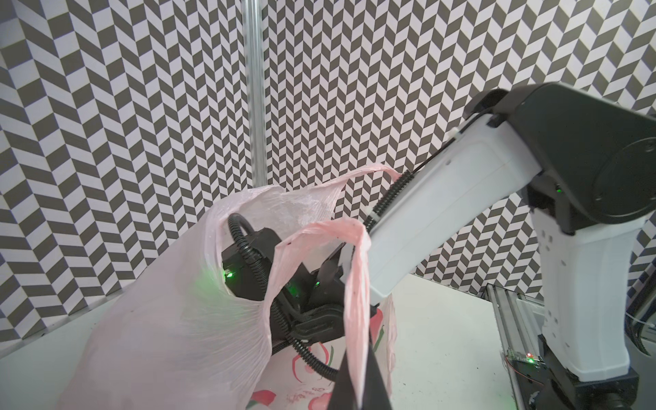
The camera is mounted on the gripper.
Input: Please identify which of the surface at (317,299) and the surface at (445,185) is nearest the camera.
A: the surface at (317,299)
B: the surface at (445,185)
Output: B: the surface at (445,185)
Input: Pick the nearer of the surface at (123,200) and the surface at (462,308).
A: the surface at (123,200)
B: the surface at (462,308)
Output: A: the surface at (123,200)
Input: distance camera the surface at (373,278)
A: 203mm
B: 348mm
Output: A: 203mm
Input: Quick one: depth of the surface at (99,217)?
A: 384mm
B: 789mm
Output: A: 384mm
Input: Is the surface at (504,79) nearer than 1000mm to the camera or not?
A: No
B: Yes
Output: B: Yes
Input: Between the surface at (462,308) and the surface at (445,185), how far is it?
A: 441mm
B: 234mm
Output: A: 441mm
Input: What's the distance between the surface at (99,217) and the surface at (317,299)?
A: 423mm
B: 274mm
C: 177mm
Output: A: 423mm
